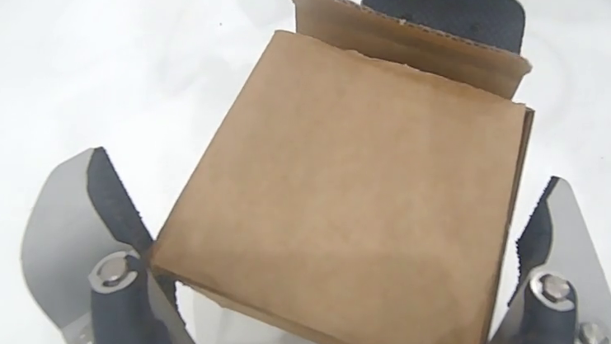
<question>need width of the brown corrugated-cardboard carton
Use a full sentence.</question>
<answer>A gripper closing on the brown corrugated-cardboard carton needs an opening of about 8.0 cm.</answer>
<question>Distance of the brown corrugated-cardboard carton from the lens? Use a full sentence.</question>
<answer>Along the camera's viewing axis, the brown corrugated-cardboard carton is 9.8 cm out.</answer>
